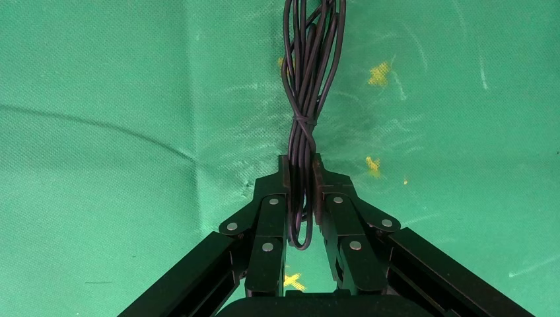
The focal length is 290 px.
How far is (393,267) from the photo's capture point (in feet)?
0.317

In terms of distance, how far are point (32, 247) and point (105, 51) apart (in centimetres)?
13.1

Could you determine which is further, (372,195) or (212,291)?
(372,195)

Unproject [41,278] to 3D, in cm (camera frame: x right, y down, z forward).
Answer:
(-15.7, 7.6, 18.6)

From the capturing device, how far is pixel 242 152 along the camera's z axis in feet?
0.587

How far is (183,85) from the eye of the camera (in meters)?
0.165

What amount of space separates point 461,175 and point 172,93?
19.8 centimetres

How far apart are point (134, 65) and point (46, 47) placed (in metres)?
0.044

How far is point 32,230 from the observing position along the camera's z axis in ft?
0.579

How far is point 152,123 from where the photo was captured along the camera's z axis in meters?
0.168

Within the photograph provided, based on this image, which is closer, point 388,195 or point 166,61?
point 166,61

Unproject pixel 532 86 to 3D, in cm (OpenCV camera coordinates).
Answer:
(16.6, -5.0, 18.9)

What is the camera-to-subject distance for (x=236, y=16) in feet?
0.519

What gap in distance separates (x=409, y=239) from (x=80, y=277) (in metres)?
0.205

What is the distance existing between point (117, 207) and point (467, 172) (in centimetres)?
23.5

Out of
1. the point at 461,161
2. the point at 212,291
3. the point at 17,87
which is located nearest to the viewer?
the point at 212,291

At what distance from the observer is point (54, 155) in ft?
0.546

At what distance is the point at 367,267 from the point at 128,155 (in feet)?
0.496

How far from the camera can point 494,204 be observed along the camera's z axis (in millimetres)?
210

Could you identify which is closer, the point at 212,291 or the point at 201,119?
the point at 212,291

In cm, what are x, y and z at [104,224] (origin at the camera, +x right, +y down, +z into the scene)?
(-11.2, 4.0, 18.1)

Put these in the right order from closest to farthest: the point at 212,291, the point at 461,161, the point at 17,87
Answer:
the point at 212,291 → the point at 17,87 → the point at 461,161

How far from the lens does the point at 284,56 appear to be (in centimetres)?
14.7
